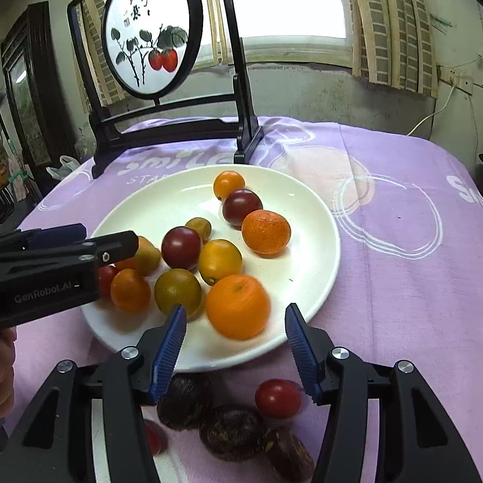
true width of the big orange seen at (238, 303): 4.3 cm.
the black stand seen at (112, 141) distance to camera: 44.8 cm.
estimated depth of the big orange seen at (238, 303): 14.4 cm.
